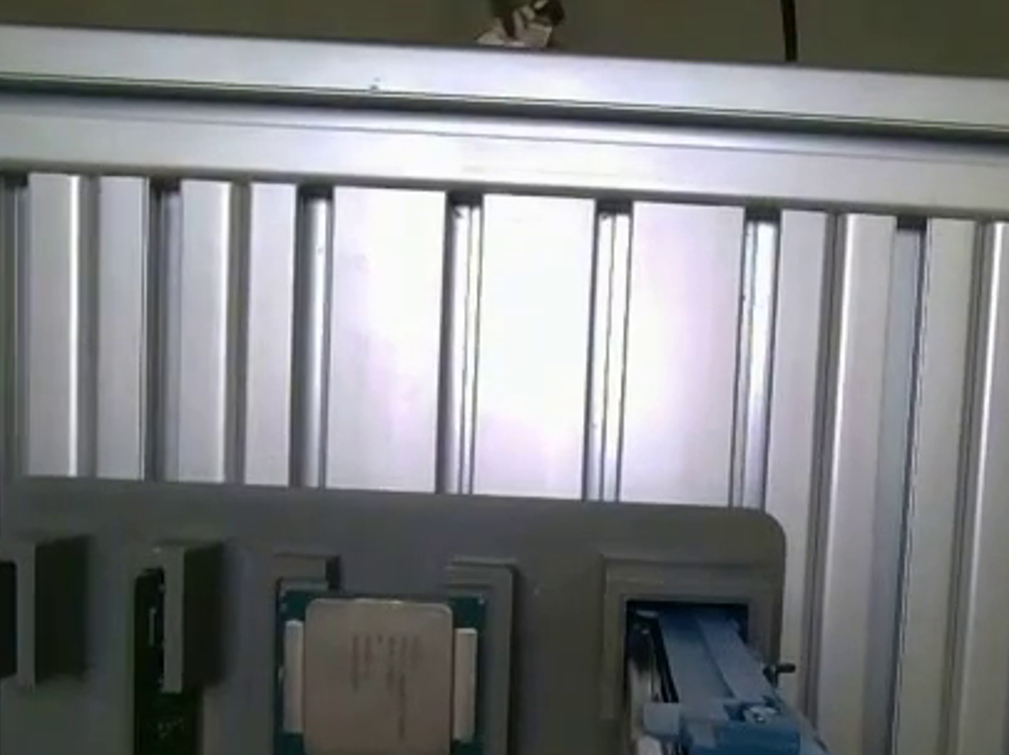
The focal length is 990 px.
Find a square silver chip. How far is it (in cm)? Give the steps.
Location: (378, 656)
Endpoints: (301, 682), (451, 682)
Span in the image = 451 - 301 = 150 px
Real span ≈ 3.7 cm
Distance from the camera = focal length × real span / span in the image = 990 × 3.7 / 150 = 24.4 cm
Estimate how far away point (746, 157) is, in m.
0.255
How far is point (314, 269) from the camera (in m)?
0.257
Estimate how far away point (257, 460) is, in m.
0.258
